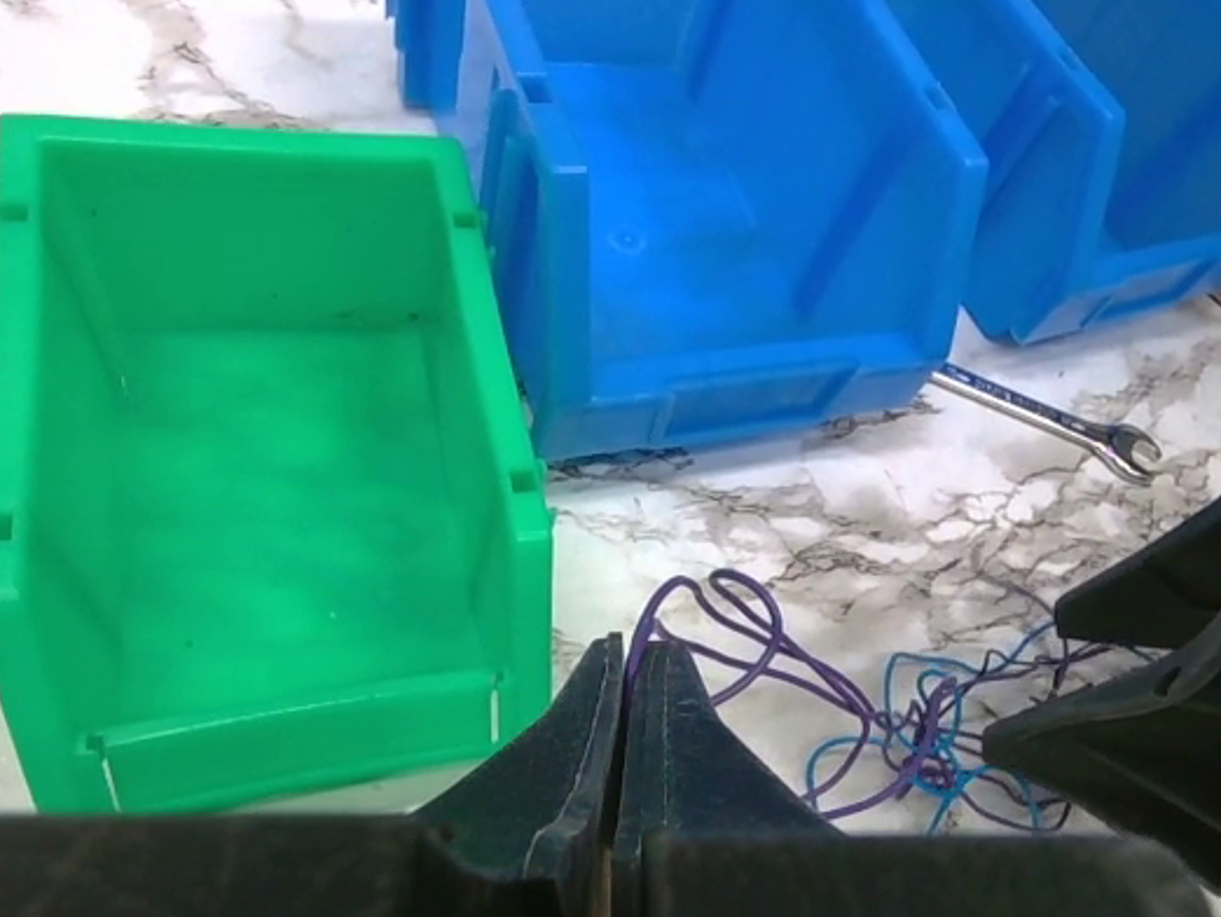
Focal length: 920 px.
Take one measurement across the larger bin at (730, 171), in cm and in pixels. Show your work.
Actual size ≈ 15.9 cm
Edges: (488, 218), (984, 167)
Size in the image = √((984 − 488)² + (218 − 167)²) = 499 px
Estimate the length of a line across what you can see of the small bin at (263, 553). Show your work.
Actual size ≈ 18.2 cm
Edges: (259, 132), (259, 796)
Size in the image = 796 − 132 = 664 px
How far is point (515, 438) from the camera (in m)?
0.236
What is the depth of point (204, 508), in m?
0.282
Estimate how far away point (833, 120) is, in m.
0.349
